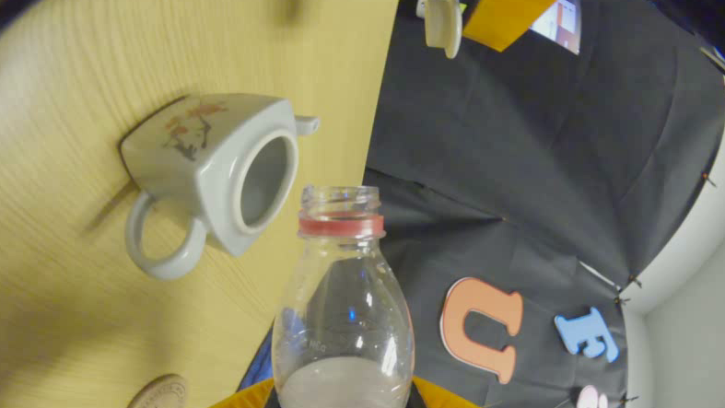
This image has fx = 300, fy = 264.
**Is pixel (574, 197) or the bottle at (343, 346) the nearer one? Use a full sentence.**
Looking at pixel (574, 197) and the bottle at (343, 346), the camera sits closer to the bottle at (343, 346).

**Depth reading at pixel (590, 182) in inches? Tell me briefly.**
Measured from the camera, pixel (590, 182) is 39.2 inches away.

**Checking: how far is pixel (437, 374) from my camera right now in inches? Tell me briefly.**
The camera sees pixel (437, 374) at a depth of 22.9 inches.

**Camera distance of pixel (459, 301) in inches? Answer in a sentence.**
The distance between the camera and pixel (459, 301) comes out to 30.0 inches.

**How much further from the camera does pixel (585, 238) appear to be than pixel (468, 380) in inches? Use a full sentence.**
Seen from the camera, pixel (585, 238) lies further off than pixel (468, 380) by about 19.8 inches.

**Estimate the camera's range to pixel (415, 67). Measure in inches. Tell me briefly.**
The camera is separated from pixel (415, 67) by 38.1 inches.

**Tell me how far it is between pixel (574, 197) and the bottle at (343, 346). Measure in inches. Use a full sentence.**
The straight-line distance between pixel (574, 197) and the bottle at (343, 346) is 52.4 inches.

